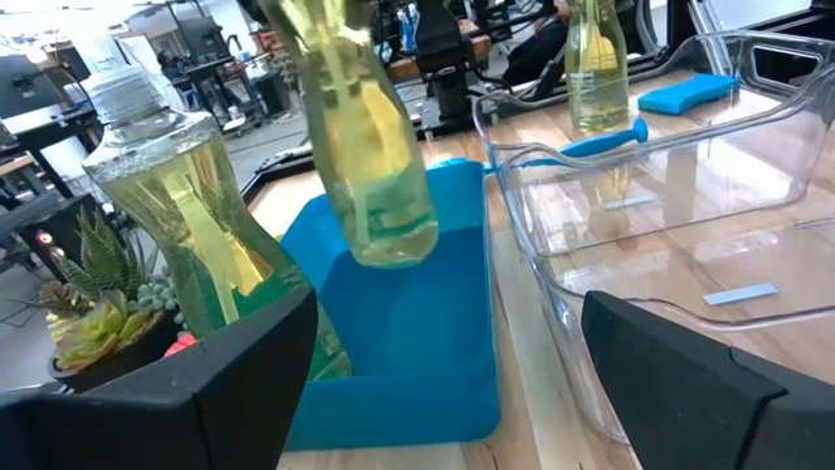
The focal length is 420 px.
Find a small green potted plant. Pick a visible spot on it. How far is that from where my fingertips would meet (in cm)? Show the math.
Where the fingertips would meet: at (459, 313), depth ≈ 11.0 cm
Small green potted plant: at (114, 328), depth ≈ 32.6 cm
Ahead = object depth − fingertip depth = 32.6 − 11.0 = 21.6 cm
Right of the fingertips ≈ -24.9 cm
Down from the fingertips ≈ 5.1 cm
Distance = √(ahead² + right² + down²) = √(21.6² + (-24.9)² + 5.1²) = 33.4 cm
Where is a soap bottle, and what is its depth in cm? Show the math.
Location: (595, 47)
Edge pixels: (567, 65), (627, 63)
Size in the image = √((627 − 567)² + (65 − 63)²) = 60 px
Real size ≈ 7.4 cm
Distance = focal length × real size ÷ size in the image = 420 × 7.4 ÷ 60 = 51.8 cm
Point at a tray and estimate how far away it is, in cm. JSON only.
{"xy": [410, 313], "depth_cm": 35.9}
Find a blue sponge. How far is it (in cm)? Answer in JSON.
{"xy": [702, 89], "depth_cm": 53.7}
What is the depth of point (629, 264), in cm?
33.0
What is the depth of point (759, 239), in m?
0.31
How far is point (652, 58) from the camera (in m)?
0.71
